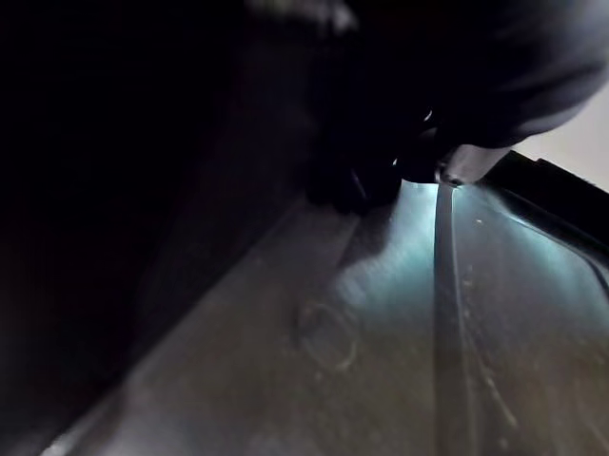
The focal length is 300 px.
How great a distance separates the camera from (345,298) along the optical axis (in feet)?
0.25

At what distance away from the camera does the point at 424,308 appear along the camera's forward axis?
8.5cm

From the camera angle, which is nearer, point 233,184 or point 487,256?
point 233,184

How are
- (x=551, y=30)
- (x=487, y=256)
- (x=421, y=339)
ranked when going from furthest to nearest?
(x=487, y=256) → (x=421, y=339) → (x=551, y=30)

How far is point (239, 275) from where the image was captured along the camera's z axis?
70 millimetres

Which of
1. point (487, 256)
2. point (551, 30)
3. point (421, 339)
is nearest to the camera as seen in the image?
point (551, 30)

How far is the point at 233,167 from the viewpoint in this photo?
0.207ft

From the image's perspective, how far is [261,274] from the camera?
0.07m

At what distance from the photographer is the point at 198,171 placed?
0.06m

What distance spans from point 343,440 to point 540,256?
0.405 feet

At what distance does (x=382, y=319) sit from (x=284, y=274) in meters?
0.03

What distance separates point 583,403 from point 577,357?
1.6 centimetres

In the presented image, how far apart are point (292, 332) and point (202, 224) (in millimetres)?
30

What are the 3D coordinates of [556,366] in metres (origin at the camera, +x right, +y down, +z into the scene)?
(0.073, 0.036, 0.089)

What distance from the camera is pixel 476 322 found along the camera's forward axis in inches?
3.54

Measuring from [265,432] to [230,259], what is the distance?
3.7 centimetres

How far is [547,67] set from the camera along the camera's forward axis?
56mm

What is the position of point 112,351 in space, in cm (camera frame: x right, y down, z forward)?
(-3.4, 1.8, 5.1)

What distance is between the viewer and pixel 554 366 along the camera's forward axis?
8.9 centimetres

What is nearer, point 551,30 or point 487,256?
point 551,30

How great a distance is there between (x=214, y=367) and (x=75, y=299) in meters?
0.05

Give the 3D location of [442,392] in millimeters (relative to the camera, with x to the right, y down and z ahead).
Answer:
(30, 35, 70)
